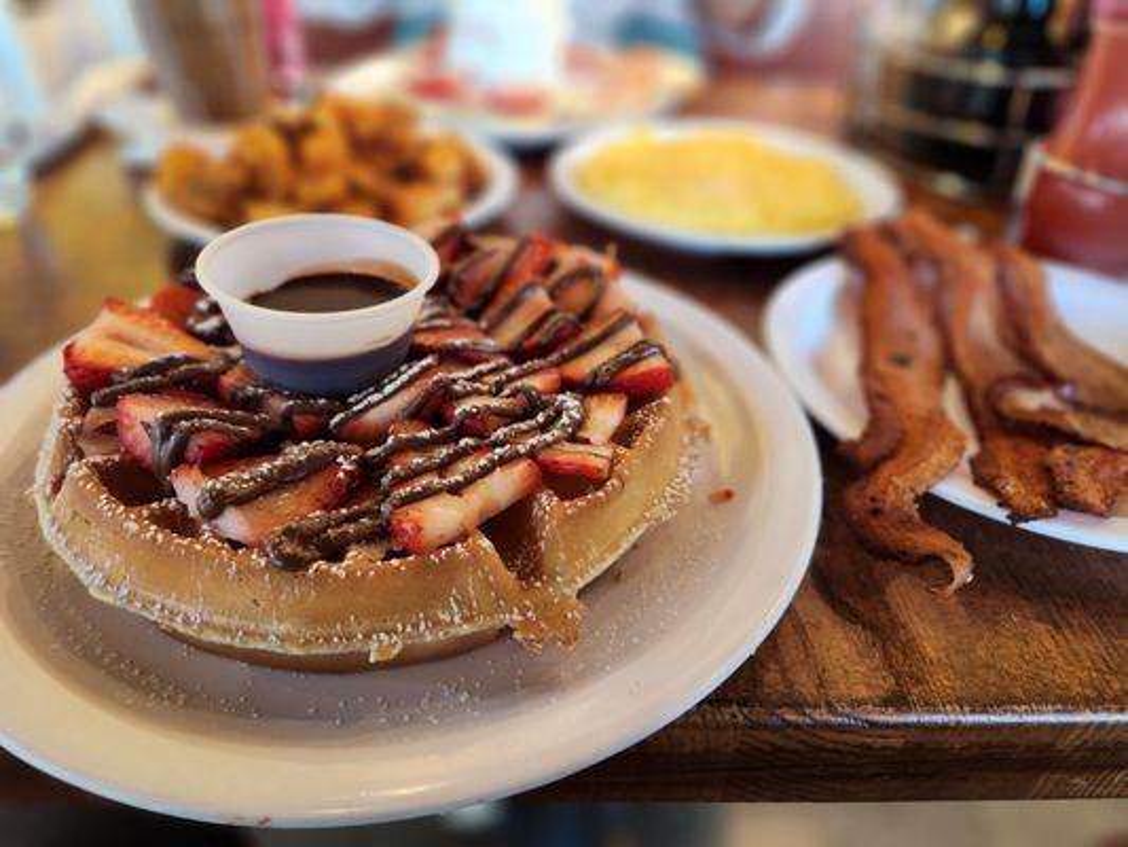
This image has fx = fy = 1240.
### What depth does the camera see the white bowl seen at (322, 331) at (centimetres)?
That's 34.6 centimetres.

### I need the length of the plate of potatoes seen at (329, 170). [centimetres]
Approximately 16.4 centimetres.

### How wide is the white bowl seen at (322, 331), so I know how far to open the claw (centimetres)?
6.4 centimetres

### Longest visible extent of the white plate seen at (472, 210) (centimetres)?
Roughly 17.1 centimetres.

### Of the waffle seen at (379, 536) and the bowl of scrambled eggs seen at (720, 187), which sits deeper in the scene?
The bowl of scrambled eggs is farther.

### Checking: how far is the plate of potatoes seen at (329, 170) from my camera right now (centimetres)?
Roughly 55.6 centimetres.

